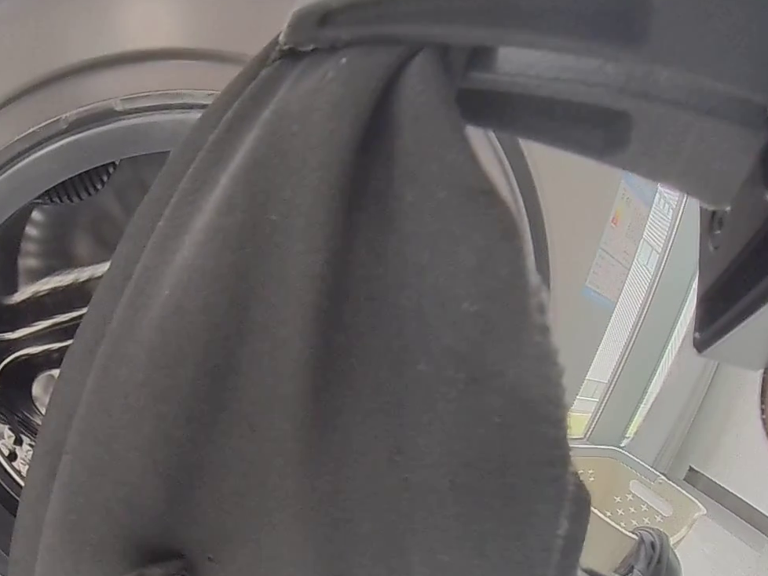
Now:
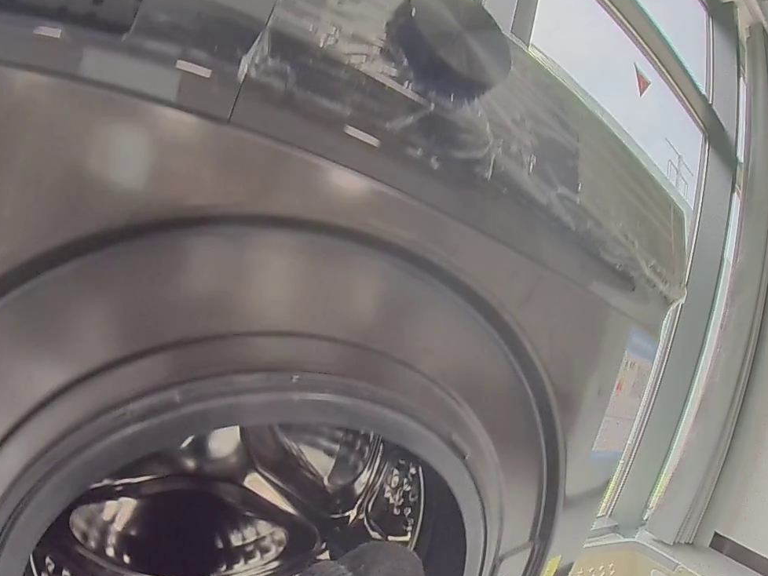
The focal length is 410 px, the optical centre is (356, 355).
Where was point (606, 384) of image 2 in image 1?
[602, 213]
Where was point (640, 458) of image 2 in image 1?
[622, 381]
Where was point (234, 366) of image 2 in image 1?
[184, 84]
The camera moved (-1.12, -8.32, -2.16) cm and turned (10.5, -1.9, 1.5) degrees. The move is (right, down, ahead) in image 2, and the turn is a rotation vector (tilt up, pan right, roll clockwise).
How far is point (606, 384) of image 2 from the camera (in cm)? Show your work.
In image 1: (602, 213)
Lens distortion: too large to triangulate
Depth by eye ≈ 29.3 cm
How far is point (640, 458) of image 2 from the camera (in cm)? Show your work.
In image 1: (622, 381)
Lens distortion: too large to triangulate
Depth by eye ≈ 158.6 cm
